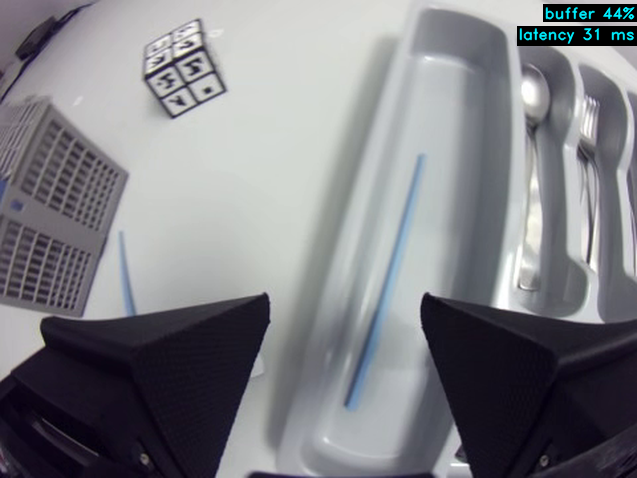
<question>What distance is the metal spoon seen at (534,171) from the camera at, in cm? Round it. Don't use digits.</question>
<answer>Eighteen centimetres.</answer>
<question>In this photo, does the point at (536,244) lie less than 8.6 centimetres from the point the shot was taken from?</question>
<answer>No.</answer>
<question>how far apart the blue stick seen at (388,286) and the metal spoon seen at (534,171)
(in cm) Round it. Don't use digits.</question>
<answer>Fifteen centimetres.</answer>
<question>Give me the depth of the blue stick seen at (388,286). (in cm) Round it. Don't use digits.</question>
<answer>Eighteen centimetres.</answer>
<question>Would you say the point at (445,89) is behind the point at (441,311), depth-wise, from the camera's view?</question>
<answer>Yes.</answer>
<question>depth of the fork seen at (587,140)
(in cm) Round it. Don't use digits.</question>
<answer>Eighteen centimetres.</answer>
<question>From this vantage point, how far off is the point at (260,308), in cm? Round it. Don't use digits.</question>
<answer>Ten centimetres.</answer>
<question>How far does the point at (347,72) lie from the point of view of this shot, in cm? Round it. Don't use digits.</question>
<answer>Twenty-four centimetres.</answer>
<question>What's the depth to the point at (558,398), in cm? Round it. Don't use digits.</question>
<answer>Four centimetres.</answer>
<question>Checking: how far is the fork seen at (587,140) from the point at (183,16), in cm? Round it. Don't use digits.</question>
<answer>Fifty-two centimetres.</answer>
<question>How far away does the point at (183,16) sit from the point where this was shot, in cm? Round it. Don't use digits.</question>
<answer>Thirty-two centimetres.</answer>
